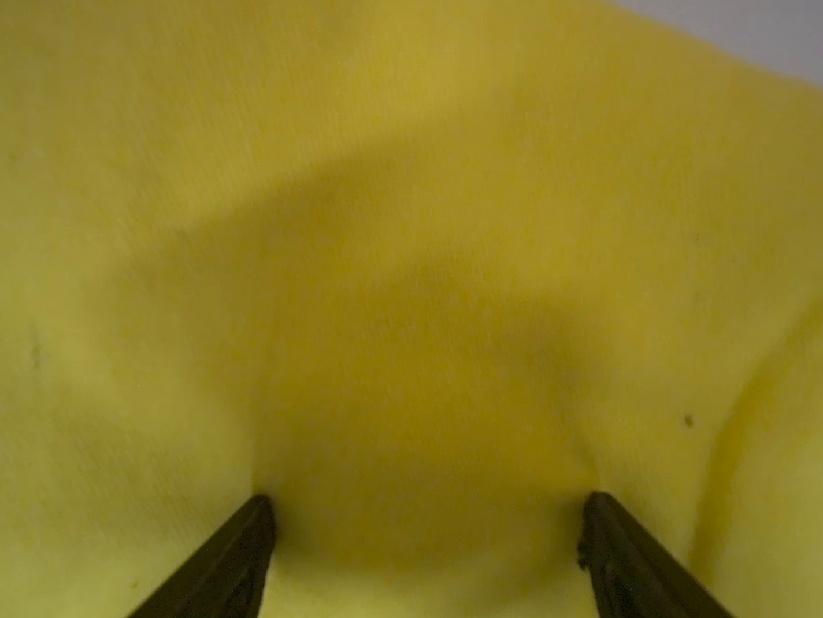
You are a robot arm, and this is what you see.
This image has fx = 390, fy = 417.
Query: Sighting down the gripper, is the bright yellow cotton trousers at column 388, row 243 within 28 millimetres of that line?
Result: No.
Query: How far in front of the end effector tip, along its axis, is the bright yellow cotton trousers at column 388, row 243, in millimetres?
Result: About 27 millimetres.
